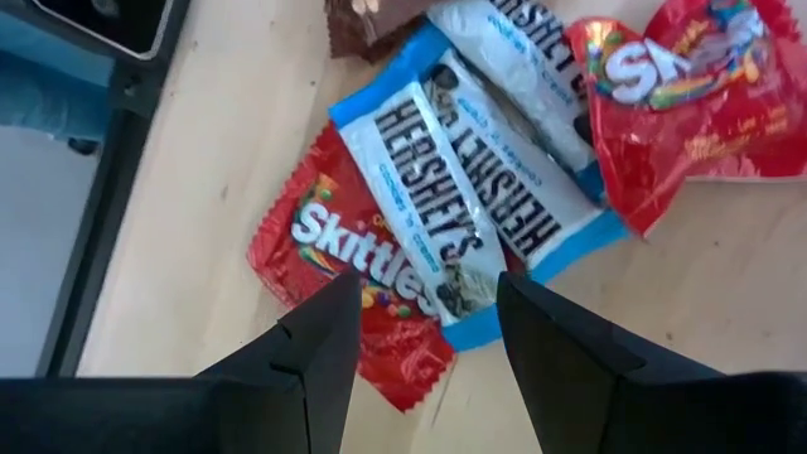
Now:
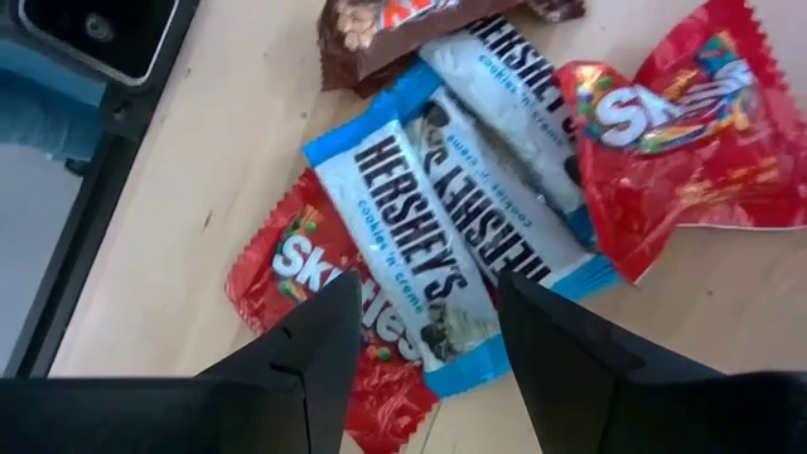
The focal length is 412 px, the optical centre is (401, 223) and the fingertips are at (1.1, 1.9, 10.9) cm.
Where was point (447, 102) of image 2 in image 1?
[455, 64]
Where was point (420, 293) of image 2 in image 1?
[436, 253]
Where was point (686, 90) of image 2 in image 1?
[697, 42]
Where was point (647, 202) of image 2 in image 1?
[656, 157]
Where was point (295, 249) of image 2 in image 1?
[312, 216]
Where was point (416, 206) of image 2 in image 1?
[435, 168]
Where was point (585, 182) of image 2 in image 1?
[595, 139]
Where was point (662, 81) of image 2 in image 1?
[673, 34]
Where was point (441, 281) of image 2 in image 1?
[456, 243]
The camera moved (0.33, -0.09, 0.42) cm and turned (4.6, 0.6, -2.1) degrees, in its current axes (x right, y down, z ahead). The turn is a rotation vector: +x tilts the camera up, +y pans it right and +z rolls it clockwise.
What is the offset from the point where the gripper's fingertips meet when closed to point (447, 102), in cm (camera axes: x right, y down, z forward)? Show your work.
Match in image 1: (455, 64)
Lens distortion: small
Without the rotation = (455, 64) rotated by (-4.6, -0.6, 2.1) degrees = (454, 103)
Parallax in x = 454 - 447 = 7 px, too small to triangulate
Estimated depth ≈ 13.2 cm
Right of the camera = (x - centre x) × depth / focal length = (447 - 401) × 13.2 / 412 = 1.5 cm
Down from the camera = (y - centre y) × depth / focal length = (102 - 223) × 13.2 / 412 = -3.9 cm
Offset = (right, down, depth) - fingertips = (1.5, -3.9, 13.2) - (1.1, 1.9, 10.9) = (0.4, -5.8, 2.3) cm
If I closed now, would that point be between the fingertips? no
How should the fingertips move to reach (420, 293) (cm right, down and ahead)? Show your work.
Match in image 1: (436, 253)
Lens distortion: small
Without the rotation = (436, 253) rotated by (-4.6, -0.6, 2.1) degrees = (430, 288)
Parallax in x = 430 - 420 = 10 px
Pixels from centre = 430 - 401 = 29 px
Depth = (focal length × move right - pixels from centre × move ahead) / parallax = (412 × 0.33 - 29 × 0.42) / 10 = (135.96 - 12.18) / 10 = 123.78 / 10 = 12.4 cm
Right of the camera = (x - centre x) × depth / focal length = (420 - 401) × 12.4 / 412 = 0.6 cm
Down from the camera = (y - centre y) × depth / focal length = (293 - 223) × 12.4 / 412 = 2.1 cm
Offset = (right, down, depth) - fingertips = (0.6, 2.1, 12.4) - (1.1, 1.9, 10.9) = (-0.5, 0.2, 1.5) cm
If I closed now, would that point be between the fingertips? maybe
